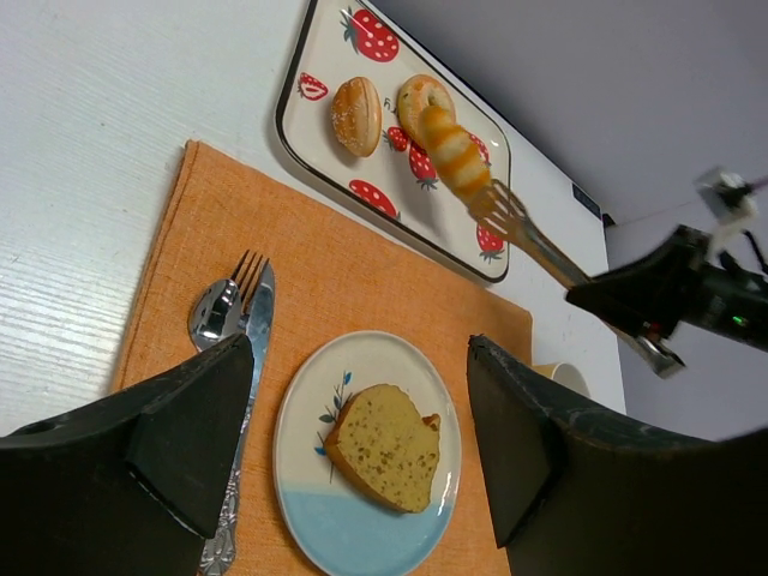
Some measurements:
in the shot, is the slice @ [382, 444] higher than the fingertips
No.
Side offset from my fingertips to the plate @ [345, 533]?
For the plate @ [345, 533]: 1.8 centimeters left.
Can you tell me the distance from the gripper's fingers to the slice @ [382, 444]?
Distance is 25.9 centimeters.
